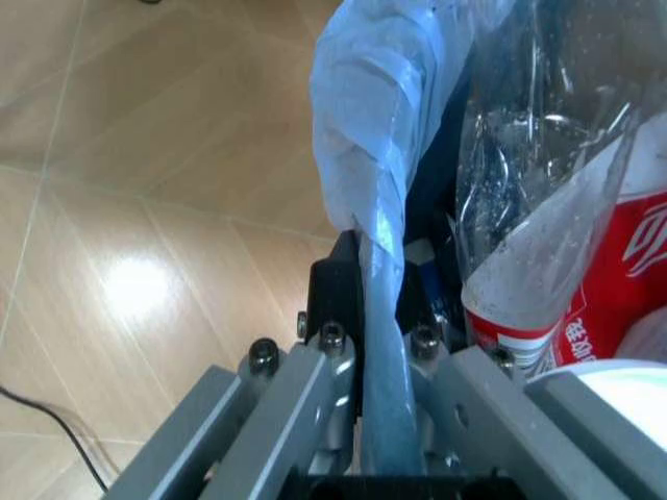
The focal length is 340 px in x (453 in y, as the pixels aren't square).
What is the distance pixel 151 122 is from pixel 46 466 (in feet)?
1.933

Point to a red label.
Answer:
[613, 281]

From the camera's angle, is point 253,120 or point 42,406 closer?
point 42,406

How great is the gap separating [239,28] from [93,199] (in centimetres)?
48.6

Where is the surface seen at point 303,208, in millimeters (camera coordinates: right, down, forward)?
(-75, -82, 889)

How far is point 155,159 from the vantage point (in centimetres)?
81.9

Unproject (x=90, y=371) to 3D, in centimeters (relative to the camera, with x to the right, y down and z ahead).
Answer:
(-51.5, 19.1, 72.1)

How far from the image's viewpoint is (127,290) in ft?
2.502

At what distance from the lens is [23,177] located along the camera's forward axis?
744 mm

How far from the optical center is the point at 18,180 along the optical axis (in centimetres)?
74.1

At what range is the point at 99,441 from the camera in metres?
0.705

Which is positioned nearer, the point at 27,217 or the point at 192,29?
the point at 27,217

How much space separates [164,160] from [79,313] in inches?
12.25

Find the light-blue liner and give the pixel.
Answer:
(379,208)

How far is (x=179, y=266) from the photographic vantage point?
79.9cm

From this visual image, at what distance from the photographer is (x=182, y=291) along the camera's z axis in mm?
792

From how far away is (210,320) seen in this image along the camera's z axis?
0.796 meters

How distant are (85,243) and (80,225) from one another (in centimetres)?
3.3

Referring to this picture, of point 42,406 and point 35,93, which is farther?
point 35,93
